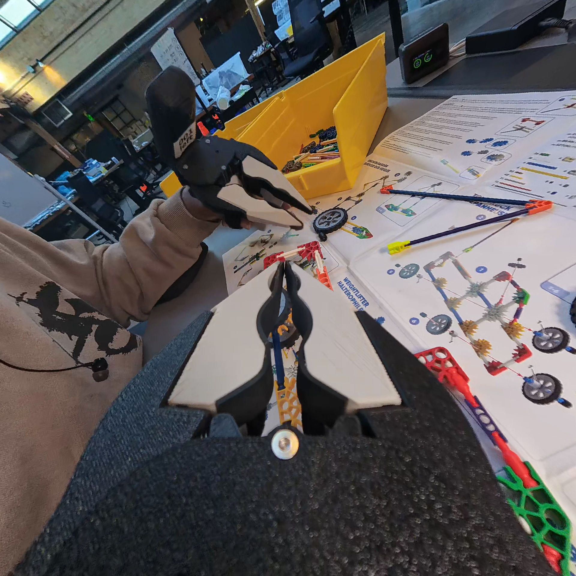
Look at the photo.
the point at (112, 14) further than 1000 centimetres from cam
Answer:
No
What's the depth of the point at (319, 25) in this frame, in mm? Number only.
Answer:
2706
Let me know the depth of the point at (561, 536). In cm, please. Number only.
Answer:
9.6
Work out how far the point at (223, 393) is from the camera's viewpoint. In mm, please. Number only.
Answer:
65
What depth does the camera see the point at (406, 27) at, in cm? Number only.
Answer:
367.9
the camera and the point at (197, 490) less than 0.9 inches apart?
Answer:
No
